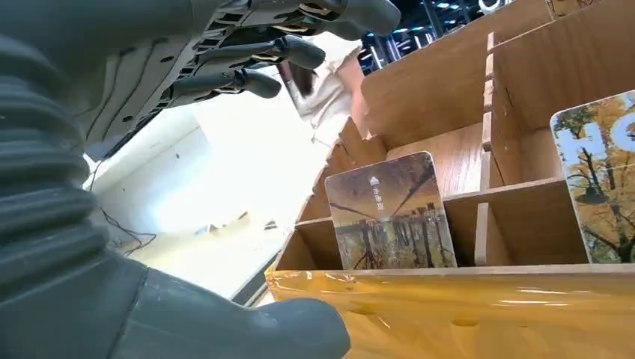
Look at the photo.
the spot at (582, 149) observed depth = 9.8 cm
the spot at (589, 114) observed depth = 9.7 cm
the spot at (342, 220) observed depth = 14.6 cm
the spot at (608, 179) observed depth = 9.4 cm
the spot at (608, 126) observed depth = 9.4 cm
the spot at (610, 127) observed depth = 9.4 cm
